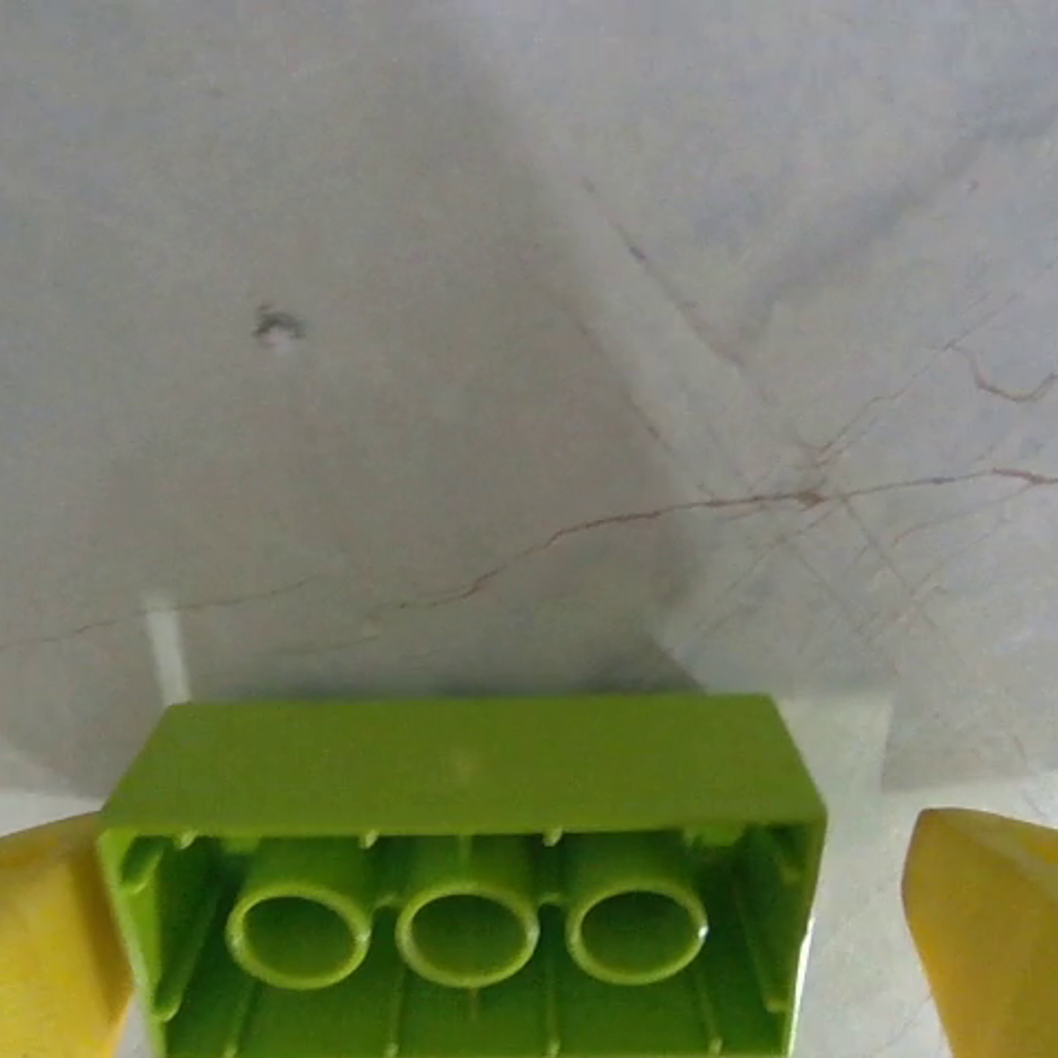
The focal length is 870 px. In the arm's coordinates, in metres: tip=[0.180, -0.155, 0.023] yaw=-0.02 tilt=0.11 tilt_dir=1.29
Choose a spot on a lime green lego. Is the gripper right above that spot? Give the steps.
Lime green lego: at (468, 772)
Where the gripper would land: (528, 859)
Gap right in the picture ~ -0.005 m
Gap up in the picture ~ 0.016 m
Picture right, in the arm's axes = (cos(yaw), sin(yaw)) = (cos(-0.02), sin(-0.02)) = (1.000, -0.020)
Picture up, in the arm's axes = (-sin(yaw), cos(yaw)) = (0.020, 1.000)
Move = gap right * picture right + gap up * picture up = -0.005 * (1.000, -0.020) + 0.016 * (0.020, 1.000) = (-0.005, 0.016) m
Goal = tip + move = (0.180, -0.155) + (-0.005, 0.016) = (0.175, -0.139) m
Distance to move = sqrt((-0.005)**2 + 0.016**2) = 0.017 m
Lined up (within 0.02 m)? 0.017 < 0.02, so yes
